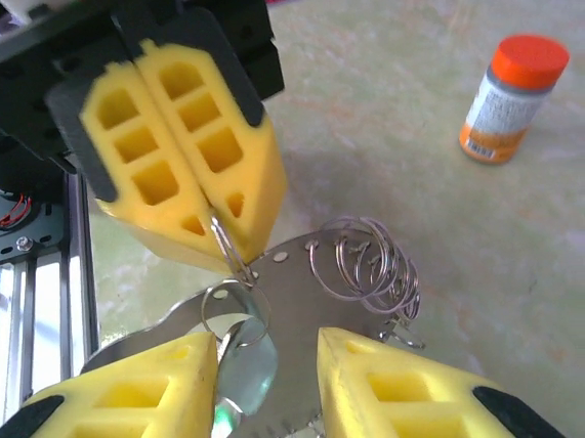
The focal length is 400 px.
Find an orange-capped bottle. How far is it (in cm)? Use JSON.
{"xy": [529, 61], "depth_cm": 30.6}
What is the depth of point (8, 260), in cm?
35.5
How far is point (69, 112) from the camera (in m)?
0.11
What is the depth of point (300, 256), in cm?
12.0
